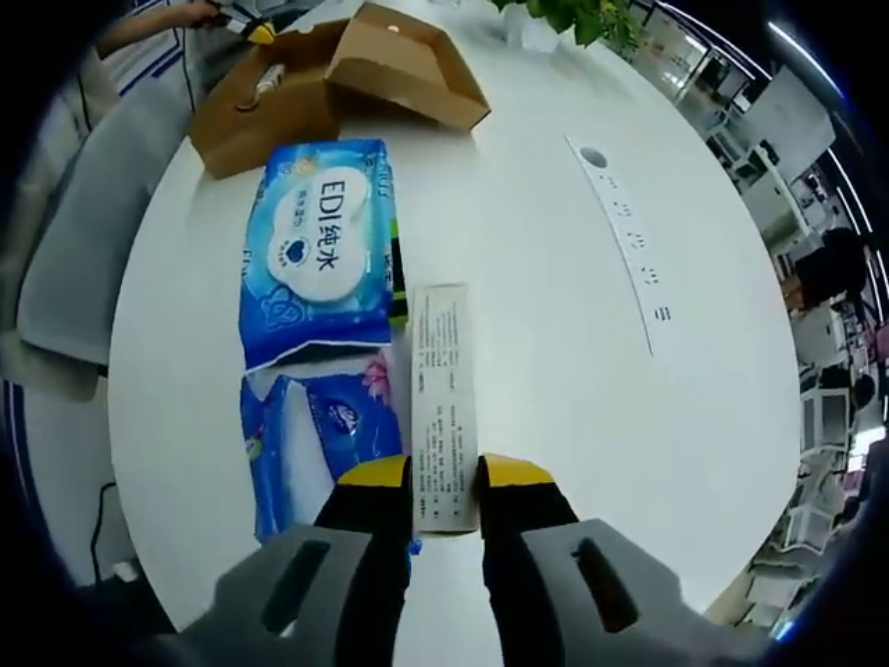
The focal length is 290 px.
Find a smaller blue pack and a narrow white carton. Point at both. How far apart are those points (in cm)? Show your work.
Smaller blue pack: pixel (314, 430), depth ≈ 12.4 cm
Narrow white carton: pixel (442, 403), depth ≈ 12.6 cm
Gap in the image plane ≈ 6.3 cm
Depth gap = 12.6 - 12.4 = 0.2 cm
Distance = √(gap in the image plane² + depth gap²) = √(6.3² + 0.2²) = 6.3 cm
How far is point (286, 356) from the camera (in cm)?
15.3
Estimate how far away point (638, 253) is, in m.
0.254
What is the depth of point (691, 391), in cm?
21.7
